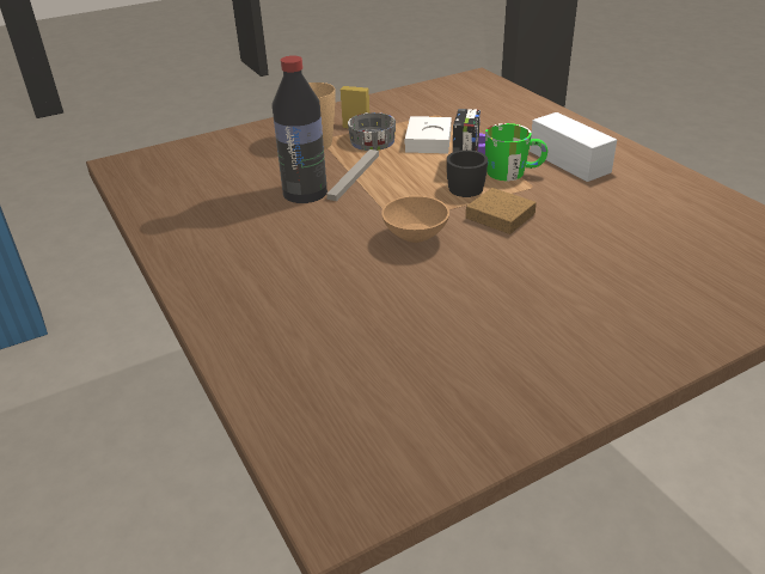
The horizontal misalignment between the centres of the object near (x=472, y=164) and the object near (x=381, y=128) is 23.3 cm.
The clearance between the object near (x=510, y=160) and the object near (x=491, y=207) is 6.0 cm.
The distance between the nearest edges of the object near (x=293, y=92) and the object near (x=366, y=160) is 0.8 cm.
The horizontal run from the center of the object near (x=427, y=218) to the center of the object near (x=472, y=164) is 15.7 cm.
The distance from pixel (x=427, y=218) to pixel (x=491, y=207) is 9.4 cm.
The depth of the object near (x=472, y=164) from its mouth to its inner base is 4.6 cm.
